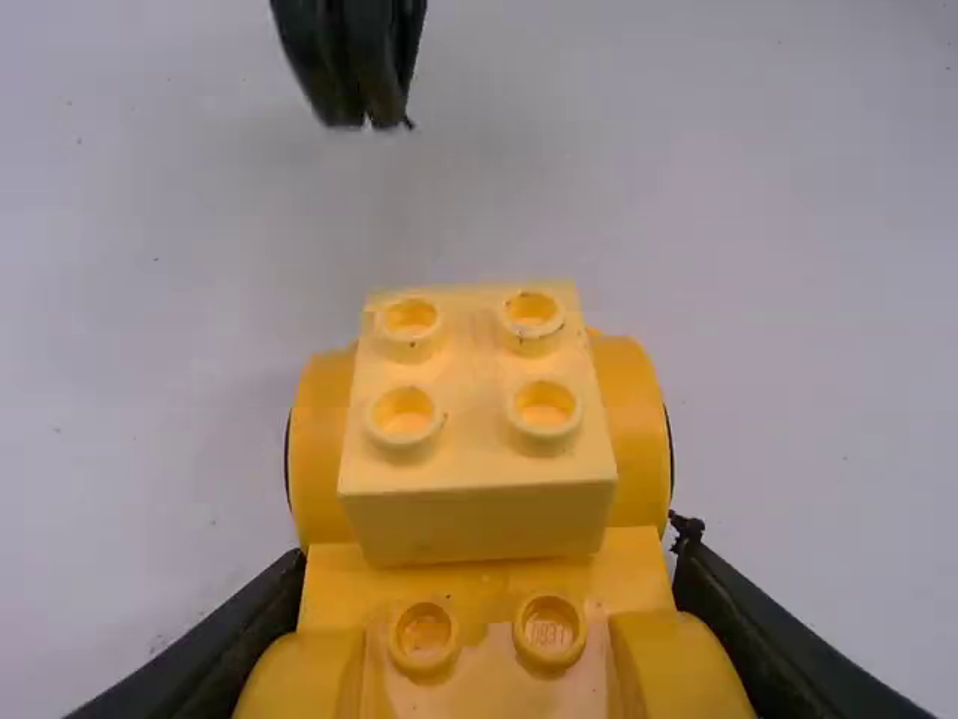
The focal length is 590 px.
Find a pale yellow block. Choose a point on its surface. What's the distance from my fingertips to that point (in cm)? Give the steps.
Where the fingertips would meet: pixel (494, 577), depth ≈ 9.5 cm
Pale yellow block: pixel (476, 517), depth ≈ 6.9 cm
Forward = object depth - fingertip depth = 6.9 - 9.5 = -2.6 cm
Right of the fingertips ≈ -0.2 cm
Down from the fingertips ≈ -1.7 cm
Total distance = sqrt(forward^2 + right^2 + down^2) = sqrt((-2.6)^2 + (-0.2)^2 + (-1.7)^2) = 3.1 cm
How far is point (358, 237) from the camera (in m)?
0.15
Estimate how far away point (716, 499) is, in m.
0.11
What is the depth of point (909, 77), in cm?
20.0
